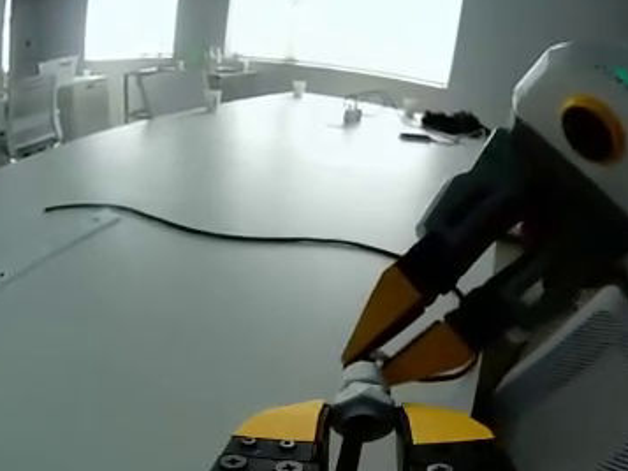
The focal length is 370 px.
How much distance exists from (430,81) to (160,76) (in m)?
1.704

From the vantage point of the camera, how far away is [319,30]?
2.483m

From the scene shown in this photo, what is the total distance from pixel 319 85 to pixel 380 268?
2.381m

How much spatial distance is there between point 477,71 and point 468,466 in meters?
2.461

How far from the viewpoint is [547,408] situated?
24.3 cm

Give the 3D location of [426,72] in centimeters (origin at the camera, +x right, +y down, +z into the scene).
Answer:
(73.4, -110.6, 226.3)

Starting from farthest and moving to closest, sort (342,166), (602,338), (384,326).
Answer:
1. (342,166)
2. (602,338)
3. (384,326)

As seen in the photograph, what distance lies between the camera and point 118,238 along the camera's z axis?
0.521 metres

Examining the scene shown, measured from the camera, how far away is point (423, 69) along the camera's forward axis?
2.262m

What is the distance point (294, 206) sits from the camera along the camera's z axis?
66.7 cm

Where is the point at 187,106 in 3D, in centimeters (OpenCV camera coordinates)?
(-55.5, -54.9, 147.2)

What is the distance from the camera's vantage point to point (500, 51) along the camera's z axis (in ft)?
6.261

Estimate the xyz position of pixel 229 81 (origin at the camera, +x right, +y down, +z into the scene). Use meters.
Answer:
(-0.651, -1.134, 2.561)

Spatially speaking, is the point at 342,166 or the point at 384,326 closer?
the point at 384,326

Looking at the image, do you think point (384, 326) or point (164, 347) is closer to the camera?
point (384, 326)

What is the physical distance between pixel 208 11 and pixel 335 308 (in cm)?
326.3

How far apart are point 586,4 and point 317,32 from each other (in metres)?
1.908

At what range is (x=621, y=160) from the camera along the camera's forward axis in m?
0.096

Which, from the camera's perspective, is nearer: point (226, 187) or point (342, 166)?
point (226, 187)

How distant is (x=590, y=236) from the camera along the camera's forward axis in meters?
0.130

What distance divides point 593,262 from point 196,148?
957 mm

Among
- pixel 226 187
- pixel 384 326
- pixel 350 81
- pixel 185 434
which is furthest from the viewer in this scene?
pixel 350 81

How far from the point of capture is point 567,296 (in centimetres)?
13.3
